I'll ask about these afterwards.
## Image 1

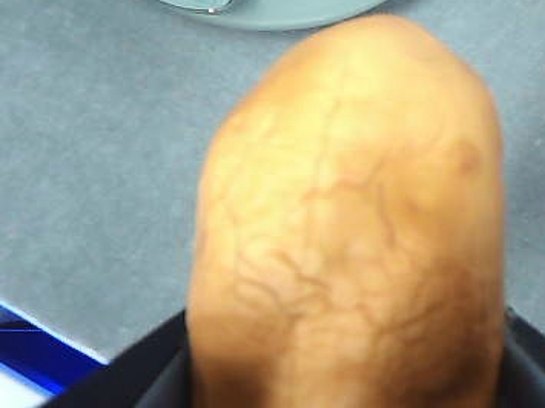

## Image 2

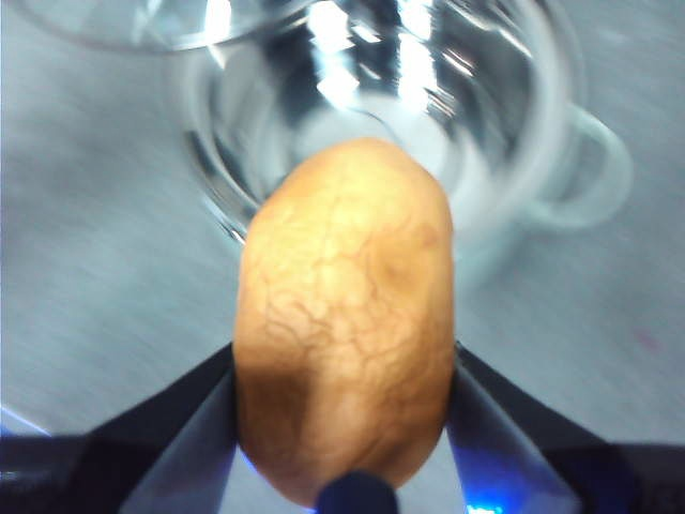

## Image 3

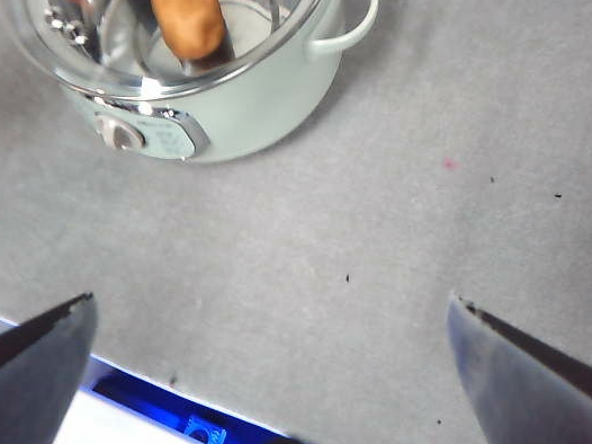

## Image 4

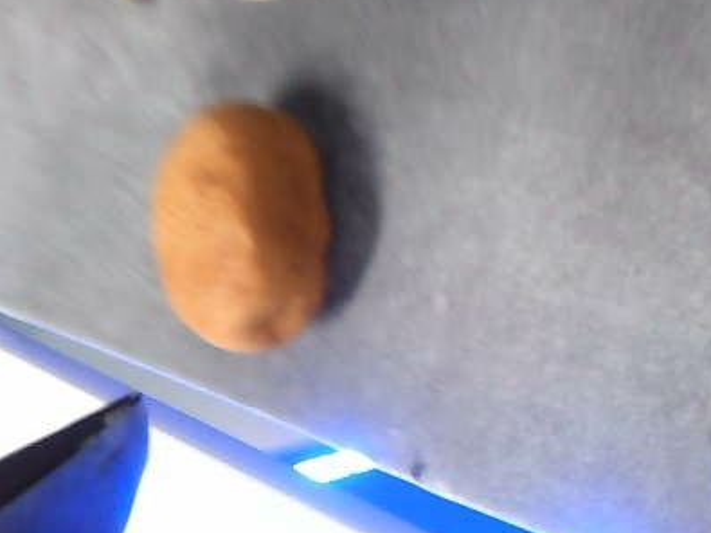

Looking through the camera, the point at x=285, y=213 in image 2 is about 10.0cm away.
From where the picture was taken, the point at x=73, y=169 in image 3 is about 47.7cm away.
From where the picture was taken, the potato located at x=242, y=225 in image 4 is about 28.7cm away.
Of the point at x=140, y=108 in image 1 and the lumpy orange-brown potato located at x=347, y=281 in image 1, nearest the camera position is the lumpy orange-brown potato located at x=347, y=281 in image 1.
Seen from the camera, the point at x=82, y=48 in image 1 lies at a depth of 40.6cm.
